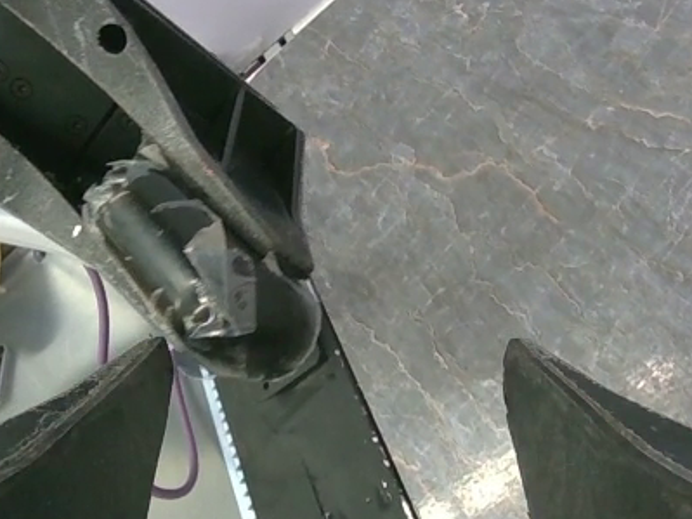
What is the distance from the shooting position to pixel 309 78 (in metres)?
0.652

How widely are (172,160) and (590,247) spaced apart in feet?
1.127

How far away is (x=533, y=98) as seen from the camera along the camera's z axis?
507 millimetres

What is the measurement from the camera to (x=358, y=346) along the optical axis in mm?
513

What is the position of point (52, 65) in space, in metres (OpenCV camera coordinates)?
(-0.082, -0.054, 0.188)

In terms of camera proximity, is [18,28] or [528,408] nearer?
[528,408]

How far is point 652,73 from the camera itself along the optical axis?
0.462 metres

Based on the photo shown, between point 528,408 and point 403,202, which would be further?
point 403,202

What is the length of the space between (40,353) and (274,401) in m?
0.336

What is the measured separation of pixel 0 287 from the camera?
2.680 feet

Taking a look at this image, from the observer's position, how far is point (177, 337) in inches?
5.60

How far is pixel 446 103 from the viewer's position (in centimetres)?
55.0

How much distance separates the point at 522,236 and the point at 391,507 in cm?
20.4

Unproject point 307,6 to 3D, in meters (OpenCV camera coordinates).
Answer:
(-0.042, -0.280, 0.749)

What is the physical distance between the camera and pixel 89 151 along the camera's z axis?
0.193 metres

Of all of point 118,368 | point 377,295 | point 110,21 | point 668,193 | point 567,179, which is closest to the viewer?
point 118,368

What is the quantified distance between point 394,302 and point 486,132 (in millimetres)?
148

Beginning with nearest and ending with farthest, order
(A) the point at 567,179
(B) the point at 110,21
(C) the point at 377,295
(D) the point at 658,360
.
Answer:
(B) the point at 110,21, (D) the point at 658,360, (A) the point at 567,179, (C) the point at 377,295

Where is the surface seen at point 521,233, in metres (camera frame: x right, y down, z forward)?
(0.122, -0.018, 0.473)

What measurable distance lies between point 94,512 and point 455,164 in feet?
1.489

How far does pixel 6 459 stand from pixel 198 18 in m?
0.708

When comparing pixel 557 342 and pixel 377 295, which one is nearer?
pixel 557 342

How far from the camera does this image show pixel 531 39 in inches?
20.77
